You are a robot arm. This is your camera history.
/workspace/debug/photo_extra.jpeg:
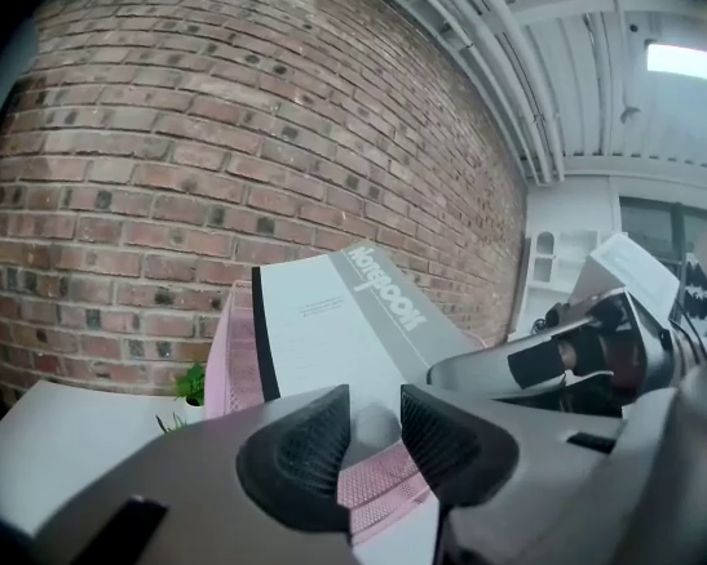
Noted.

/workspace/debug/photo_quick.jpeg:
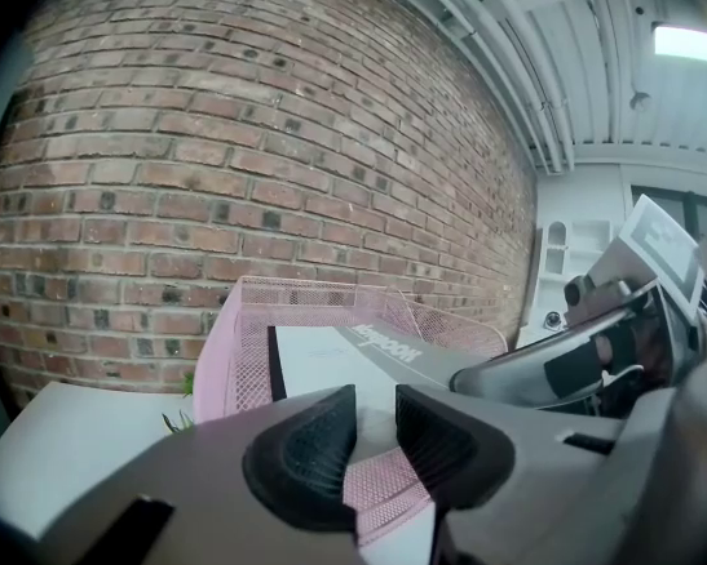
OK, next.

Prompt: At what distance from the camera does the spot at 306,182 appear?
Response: 42.3 centimeters

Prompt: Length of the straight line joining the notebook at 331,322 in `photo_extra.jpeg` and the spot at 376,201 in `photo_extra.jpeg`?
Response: 50.4 centimeters

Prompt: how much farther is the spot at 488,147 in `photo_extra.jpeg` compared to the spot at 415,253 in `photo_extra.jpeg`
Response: 30.5 centimeters

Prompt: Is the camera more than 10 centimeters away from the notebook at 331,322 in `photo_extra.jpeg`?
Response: yes

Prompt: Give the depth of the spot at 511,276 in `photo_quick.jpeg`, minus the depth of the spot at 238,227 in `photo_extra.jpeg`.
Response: 89.5 centimeters

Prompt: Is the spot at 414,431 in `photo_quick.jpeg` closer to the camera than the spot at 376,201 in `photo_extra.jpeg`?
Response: yes

